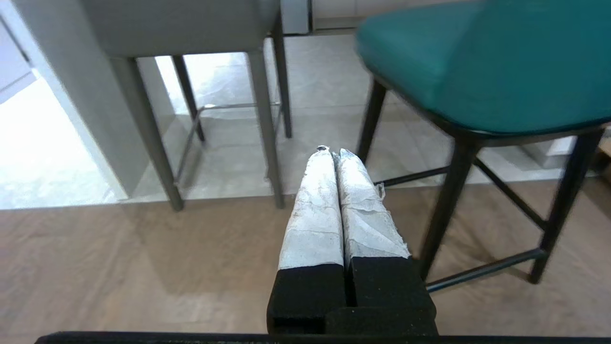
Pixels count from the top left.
[request] farther from camera: the spot at pixel (185, 170) than the spot at pixel (129, 236)?
[A] Yes
[B] No
[reply] [A] Yes
[request] farther from camera: the spot at pixel (128, 201) than the spot at pixel (140, 317)?
[A] No
[B] Yes
[reply] [B] Yes
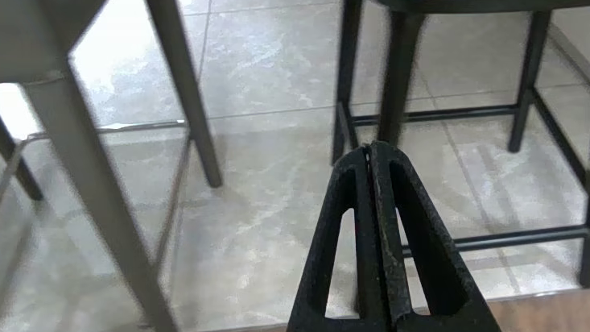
[request] farther from camera: the spot at pixel (313, 81) than the spot at pixel (341, 142)?
[A] No
[B] Yes
[reply] [B] Yes
[request] farther from camera: the spot at pixel (193, 12) than the spot at pixel (553, 45)?
[A] No
[B] Yes
[reply] [B] Yes
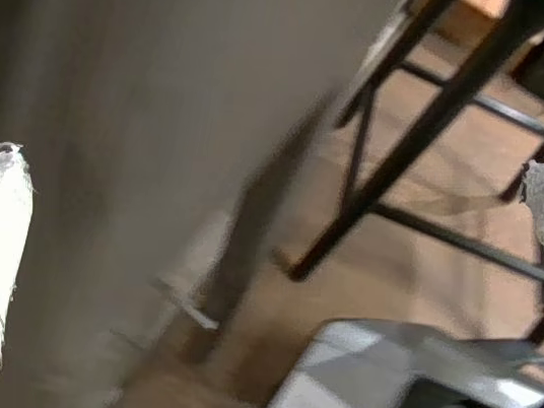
[request] farther from camera: the spot at pixel (375, 129) than the spot at pixel (513, 298)?
[A] No
[B] Yes
[reply] [B] Yes
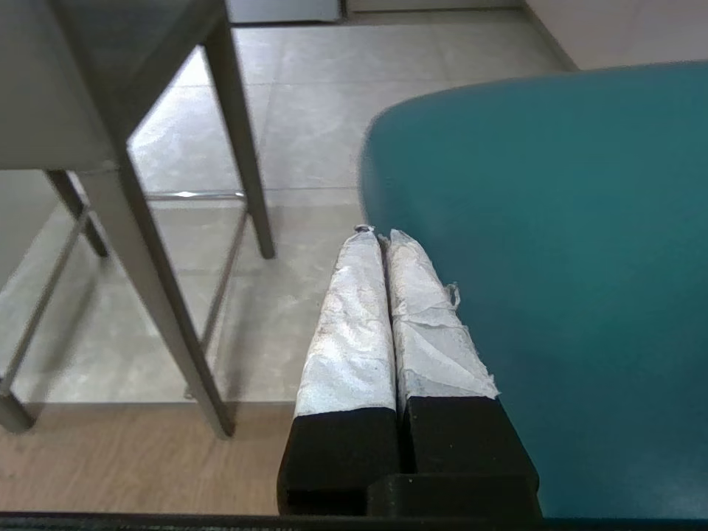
[request] farther from camera: the spot at pixel (63, 177) than the spot at pixel (343, 65)?
[A] Yes
[B] No
[reply] [B] No
